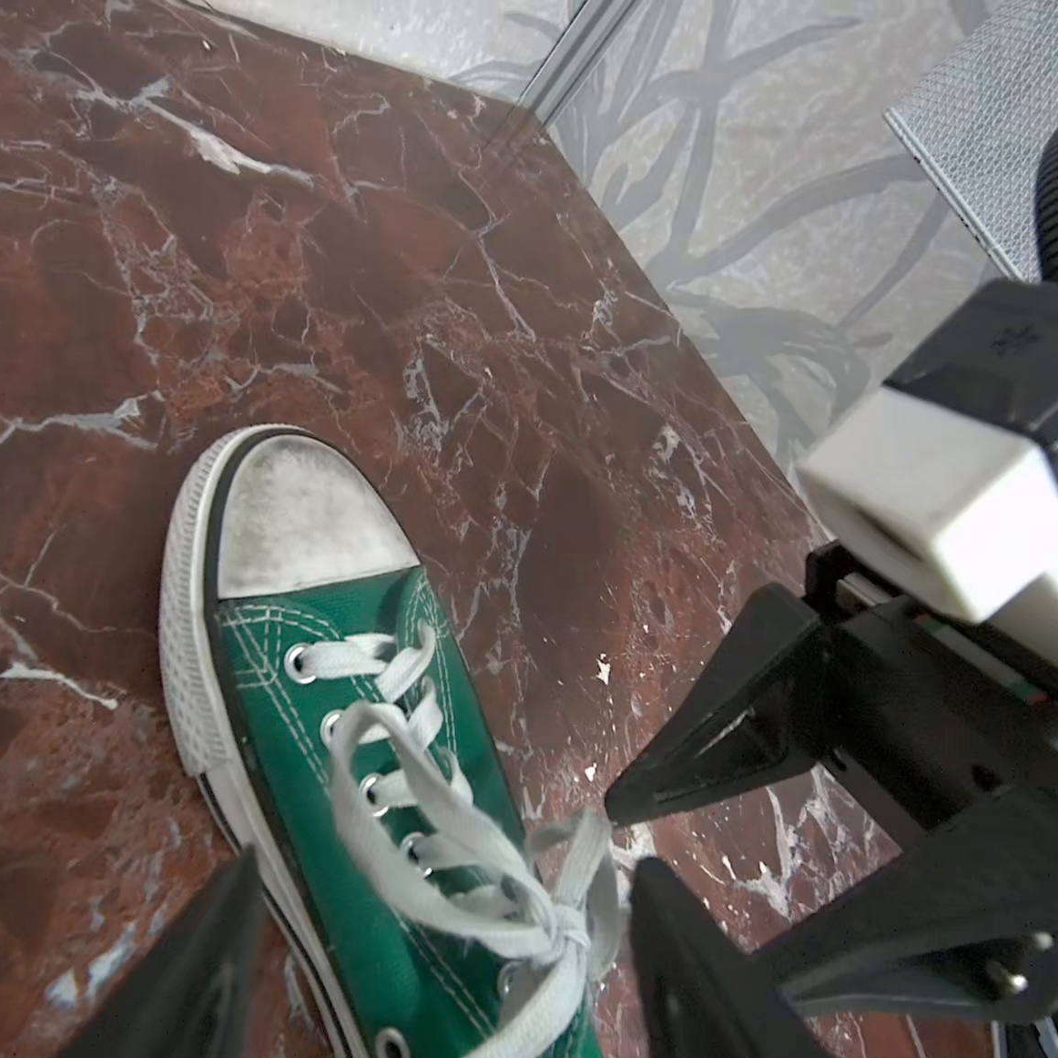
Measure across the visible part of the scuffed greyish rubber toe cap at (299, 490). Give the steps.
Real size ~ 4.6 cm
Edges: (288, 434), (319, 586)
Size in pixels = sqrt((319 - 288)**2 + (586 - 434)**2) = 155 px
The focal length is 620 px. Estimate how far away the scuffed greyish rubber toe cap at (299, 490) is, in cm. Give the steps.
Depth = focal length * real size / size in pixels = 620 * 4.6 / 155 = 18.4 cm
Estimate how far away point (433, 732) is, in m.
0.166
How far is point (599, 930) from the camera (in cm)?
15.4
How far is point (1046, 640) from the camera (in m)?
0.124
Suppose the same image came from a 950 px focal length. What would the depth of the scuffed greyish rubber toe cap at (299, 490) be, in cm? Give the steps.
Depth = focal length * real size / size in pixels = 950 * 4.6 / 155 = 28.2 cm
